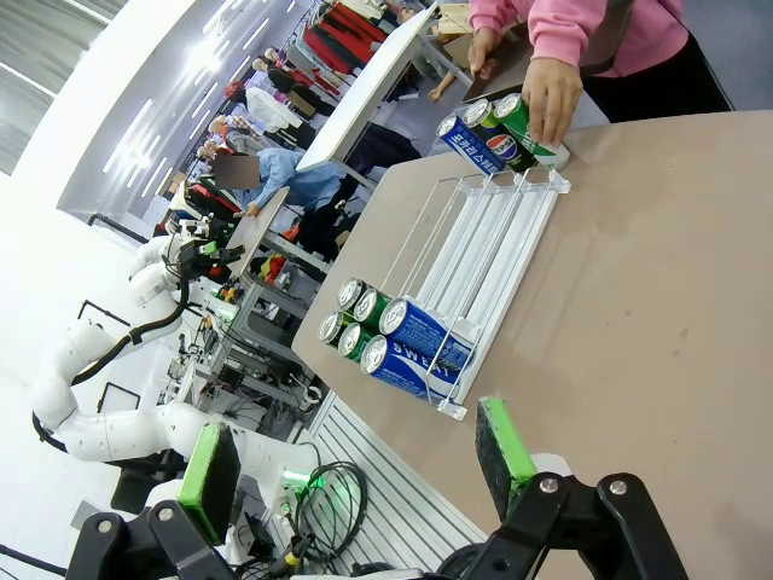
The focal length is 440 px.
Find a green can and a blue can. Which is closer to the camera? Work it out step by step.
Green can: at (368, 308), depth ≈ 61.3 cm
Blue can: at (388, 361), depth ≈ 53.2 cm
Depths: 53.2 < 61.3
Answer: blue can
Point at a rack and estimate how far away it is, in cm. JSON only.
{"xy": [468, 271], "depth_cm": 70.3}
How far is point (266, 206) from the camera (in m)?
2.71
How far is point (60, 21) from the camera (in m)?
2.73
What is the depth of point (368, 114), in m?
2.16
